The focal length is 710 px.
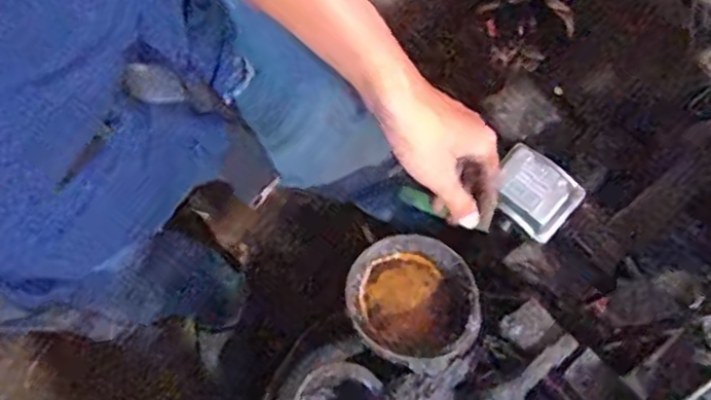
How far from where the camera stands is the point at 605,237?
73.0 cm

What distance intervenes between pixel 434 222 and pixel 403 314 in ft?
0.421

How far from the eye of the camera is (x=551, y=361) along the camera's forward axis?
58.9cm

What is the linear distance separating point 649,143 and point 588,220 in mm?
777

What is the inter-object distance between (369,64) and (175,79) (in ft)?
0.404

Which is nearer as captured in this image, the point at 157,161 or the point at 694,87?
the point at 157,161

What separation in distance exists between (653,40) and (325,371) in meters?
1.074

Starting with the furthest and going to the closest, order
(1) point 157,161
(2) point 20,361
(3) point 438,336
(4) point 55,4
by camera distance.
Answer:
(2) point 20,361, (3) point 438,336, (1) point 157,161, (4) point 55,4

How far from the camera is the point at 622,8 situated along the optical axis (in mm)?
1384

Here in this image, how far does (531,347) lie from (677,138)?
94.4cm

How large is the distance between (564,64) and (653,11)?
0.195 m

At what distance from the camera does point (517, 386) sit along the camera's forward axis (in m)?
0.594

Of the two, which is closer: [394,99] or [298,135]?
[394,99]

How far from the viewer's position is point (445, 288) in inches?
26.57

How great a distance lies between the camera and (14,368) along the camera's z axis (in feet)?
4.387

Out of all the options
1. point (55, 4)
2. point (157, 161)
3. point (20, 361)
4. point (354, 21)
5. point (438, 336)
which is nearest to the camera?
point (55, 4)

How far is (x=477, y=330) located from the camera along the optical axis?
625 millimetres

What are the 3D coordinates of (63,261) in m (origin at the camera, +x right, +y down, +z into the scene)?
(-0.200, 0.042, 0.495)

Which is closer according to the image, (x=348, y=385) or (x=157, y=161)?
(x=157, y=161)

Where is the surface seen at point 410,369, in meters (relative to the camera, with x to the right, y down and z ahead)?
(0.049, 0.149, 0.623)

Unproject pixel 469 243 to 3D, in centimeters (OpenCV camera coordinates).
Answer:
(11.9, 4.5, 73.4)

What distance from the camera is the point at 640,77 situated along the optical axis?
1.409m

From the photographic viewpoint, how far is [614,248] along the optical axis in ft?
2.367
